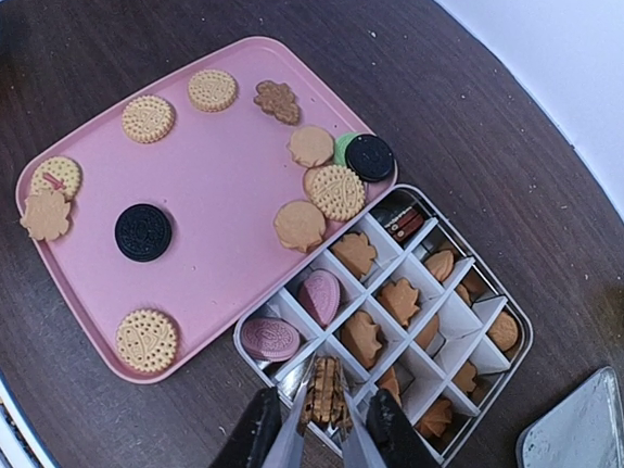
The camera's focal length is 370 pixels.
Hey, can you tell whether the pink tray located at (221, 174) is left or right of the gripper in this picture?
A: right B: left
B

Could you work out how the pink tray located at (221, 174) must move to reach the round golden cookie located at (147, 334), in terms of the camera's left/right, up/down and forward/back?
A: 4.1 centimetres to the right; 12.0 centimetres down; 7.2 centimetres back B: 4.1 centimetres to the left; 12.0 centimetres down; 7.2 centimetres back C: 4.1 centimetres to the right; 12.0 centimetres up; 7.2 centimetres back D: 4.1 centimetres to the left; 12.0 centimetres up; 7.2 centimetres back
B

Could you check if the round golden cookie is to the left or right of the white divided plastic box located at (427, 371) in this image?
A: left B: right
A

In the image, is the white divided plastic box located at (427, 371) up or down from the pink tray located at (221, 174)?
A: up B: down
B

